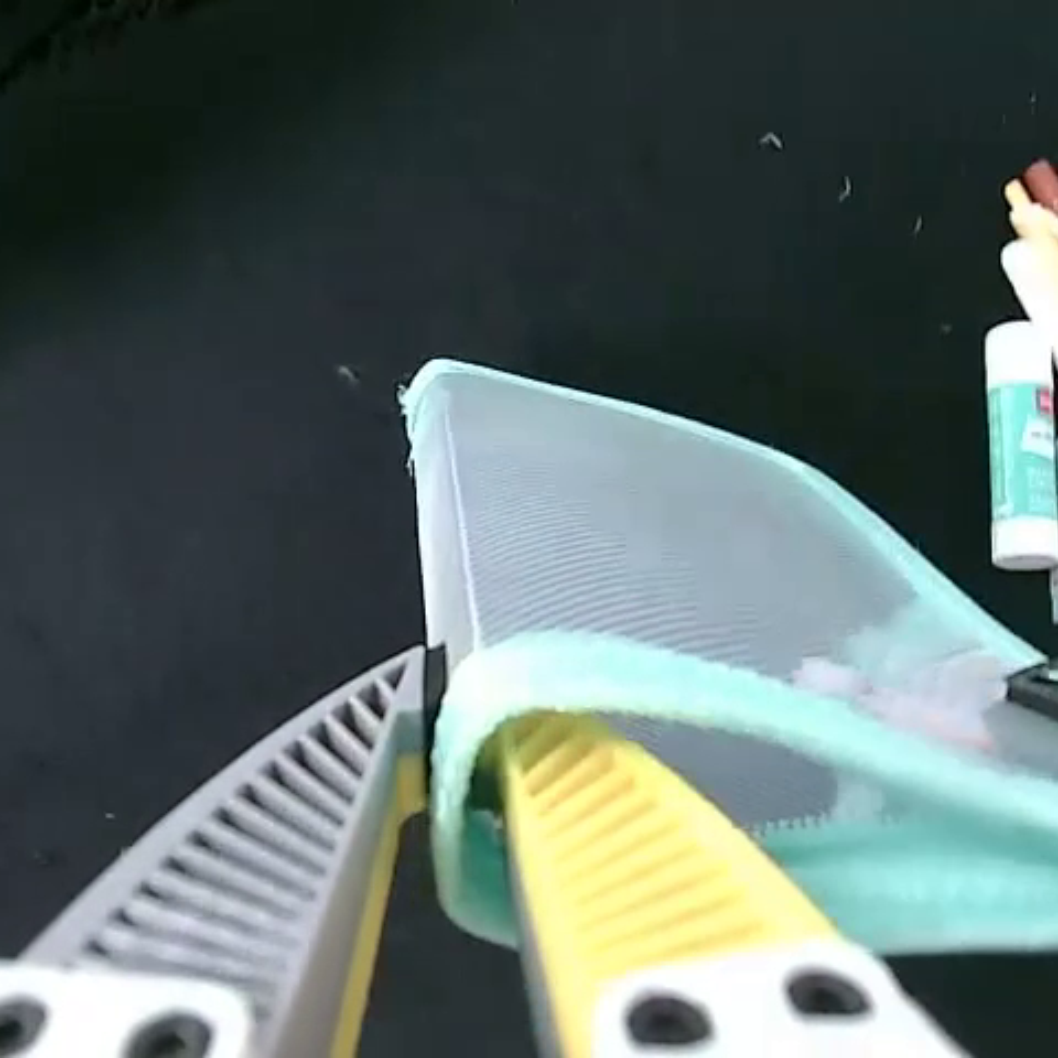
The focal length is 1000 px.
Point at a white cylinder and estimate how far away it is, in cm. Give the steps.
Position in the image: (1017, 351)
Opposite edges: (1018, 320), (1027, 569)
Size in pixels = √((1027 - 1018)² + (569 - 320)²) = 249 px
Actual size ≈ 9.1 cm
Distance from the camera = focal length · actual size / size in pixels = 1000 · 9.1 / 249 = 36.5 cm
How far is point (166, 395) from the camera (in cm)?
39.0
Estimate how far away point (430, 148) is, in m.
0.41
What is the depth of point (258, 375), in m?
0.39
